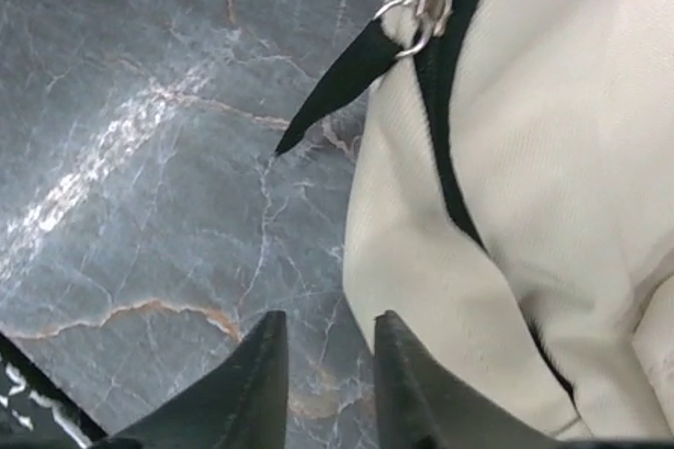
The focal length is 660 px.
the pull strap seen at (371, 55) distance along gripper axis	0.060 meters
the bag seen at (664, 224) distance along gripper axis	0.044 meters
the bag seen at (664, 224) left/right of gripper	right
